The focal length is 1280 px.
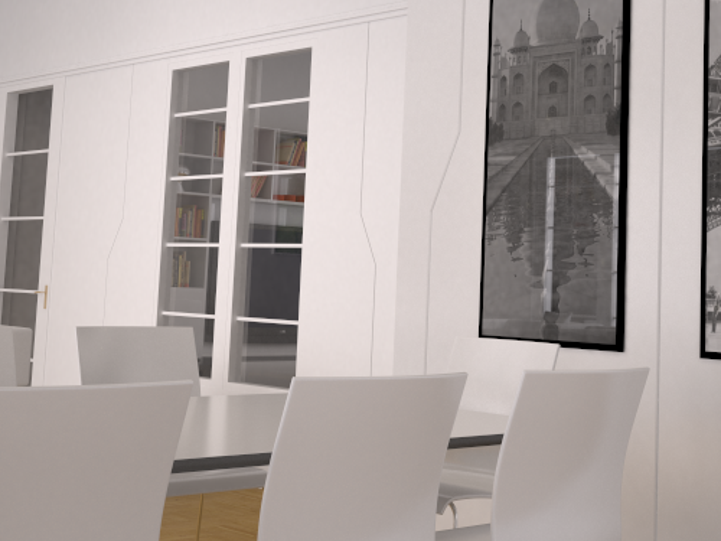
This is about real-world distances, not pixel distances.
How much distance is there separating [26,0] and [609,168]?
5.73m

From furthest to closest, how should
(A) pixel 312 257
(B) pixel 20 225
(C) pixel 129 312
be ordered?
(B) pixel 20 225 > (C) pixel 129 312 > (A) pixel 312 257

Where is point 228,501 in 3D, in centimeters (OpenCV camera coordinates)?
(-65, 115, 662)

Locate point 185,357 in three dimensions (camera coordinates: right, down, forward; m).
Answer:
(-0.63, 0.31, 4.71)

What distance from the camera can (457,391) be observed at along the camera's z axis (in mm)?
2769

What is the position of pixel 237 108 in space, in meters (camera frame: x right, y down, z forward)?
(-0.71, -0.93, 7.37)

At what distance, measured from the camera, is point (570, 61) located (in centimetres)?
529

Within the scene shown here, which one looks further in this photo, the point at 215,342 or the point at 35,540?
the point at 215,342

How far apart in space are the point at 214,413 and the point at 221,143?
3.97 m

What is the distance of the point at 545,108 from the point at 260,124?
91.7 inches

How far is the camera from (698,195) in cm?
482

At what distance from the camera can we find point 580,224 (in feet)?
17.1

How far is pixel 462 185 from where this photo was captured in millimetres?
5762

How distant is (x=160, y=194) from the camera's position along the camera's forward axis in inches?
312

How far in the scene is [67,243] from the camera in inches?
344

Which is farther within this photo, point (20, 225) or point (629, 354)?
point (20, 225)

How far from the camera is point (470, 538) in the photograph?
3322mm

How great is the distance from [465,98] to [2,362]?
8.11ft

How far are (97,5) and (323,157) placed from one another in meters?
2.73

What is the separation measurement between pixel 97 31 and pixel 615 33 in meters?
4.53

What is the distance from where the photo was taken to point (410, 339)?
236 inches

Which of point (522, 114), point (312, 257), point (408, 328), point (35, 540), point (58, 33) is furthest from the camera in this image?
point (58, 33)
